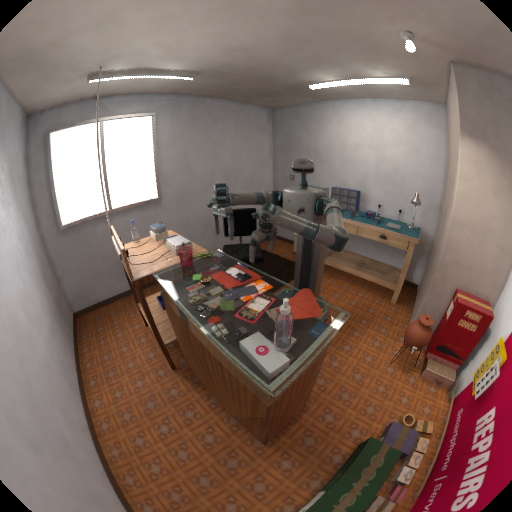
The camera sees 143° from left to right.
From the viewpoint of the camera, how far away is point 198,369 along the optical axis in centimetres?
120.1

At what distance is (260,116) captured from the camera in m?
2.961

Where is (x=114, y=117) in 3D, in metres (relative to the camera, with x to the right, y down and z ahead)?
(-1.581, -1.548, 1.531)

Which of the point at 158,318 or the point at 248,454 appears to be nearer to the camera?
the point at 248,454

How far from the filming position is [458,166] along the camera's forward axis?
2.842 ft

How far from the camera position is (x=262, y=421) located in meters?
0.693

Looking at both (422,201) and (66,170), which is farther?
(422,201)

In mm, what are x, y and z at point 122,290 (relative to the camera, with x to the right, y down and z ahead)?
(-1780, 460, 2309)

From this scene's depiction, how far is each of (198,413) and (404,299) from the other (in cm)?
262.0

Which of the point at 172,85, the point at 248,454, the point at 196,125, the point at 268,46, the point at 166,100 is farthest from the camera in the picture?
the point at 196,125

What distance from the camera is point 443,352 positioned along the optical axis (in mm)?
1074

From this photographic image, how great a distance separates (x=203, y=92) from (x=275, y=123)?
5.043 ft

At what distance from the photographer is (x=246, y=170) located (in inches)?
124.77

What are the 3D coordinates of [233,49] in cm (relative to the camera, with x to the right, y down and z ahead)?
(-18.4, -169.0, 106.1)

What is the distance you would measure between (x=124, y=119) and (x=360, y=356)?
3475mm

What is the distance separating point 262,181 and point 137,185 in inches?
84.44

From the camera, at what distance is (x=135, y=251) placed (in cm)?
142.1

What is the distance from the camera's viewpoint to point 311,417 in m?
1.078

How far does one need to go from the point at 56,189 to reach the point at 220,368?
239.6 centimetres

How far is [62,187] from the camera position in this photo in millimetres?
1418

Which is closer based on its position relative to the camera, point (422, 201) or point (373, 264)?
point (422, 201)

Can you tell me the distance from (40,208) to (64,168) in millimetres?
512

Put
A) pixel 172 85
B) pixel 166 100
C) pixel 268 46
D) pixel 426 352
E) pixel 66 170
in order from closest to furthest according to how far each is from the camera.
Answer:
1. pixel 268 46
2. pixel 426 352
3. pixel 66 170
4. pixel 172 85
5. pixel 166 100
